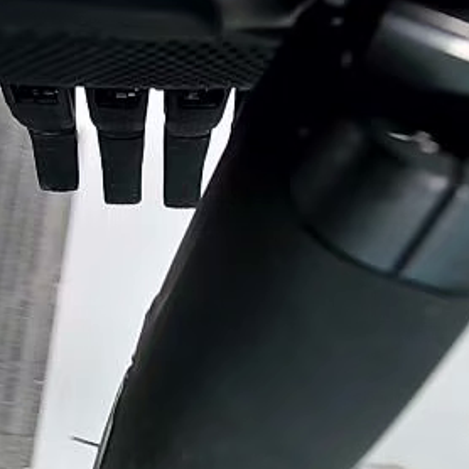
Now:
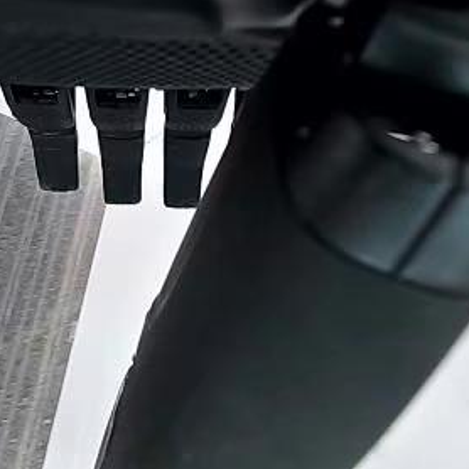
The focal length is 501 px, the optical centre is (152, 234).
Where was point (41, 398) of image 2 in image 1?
[31, 361]
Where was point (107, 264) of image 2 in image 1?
[86, 222]
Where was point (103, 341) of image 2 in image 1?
[88, 297]
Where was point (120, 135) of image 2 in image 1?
on the gripper
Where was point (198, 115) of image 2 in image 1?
on the gripper
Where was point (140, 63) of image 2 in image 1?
on the gripper
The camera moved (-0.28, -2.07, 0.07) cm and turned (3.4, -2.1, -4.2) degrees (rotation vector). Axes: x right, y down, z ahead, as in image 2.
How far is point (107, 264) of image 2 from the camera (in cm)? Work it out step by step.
In image 1: (86, 222)
Lens distortion: small
Corrected for the turn = (86, 222) rotated by (-3.4, 2.1, 4.2) degrees = (105, 248)
Parallax in y = 248 - 264 = -16 px
Pixels from centre = 248 - 234 = 14 px
Depth = (focal length · move down - pixels from centre · move ahead) / parallax = (501 · (-2.07) - 14 · 0.07) / (-16) = (-1037.07 - 0.98) / (-16) = -1038.05 / (-16) = 64.9 cm
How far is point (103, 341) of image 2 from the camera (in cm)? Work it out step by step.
In image 1: (88, 297)
Lens distortion: small
Corrected for the turn = (88, 297) rotated by (-3.4, 2.1, 4.2) degrees = (101, 323)
Parallax in y = 323 - 341 = -18 px
Pixels from centre = 323 - 234 = 89 px
Depth = (focal length · move down - pixels from centre · move ahead) / parallax = (501 · (-2.07) - 89 · 0.07) / (-18) = (-1037.07 - 6.23) / (-18) = -1043.3 / (-18) = 58.0 cm
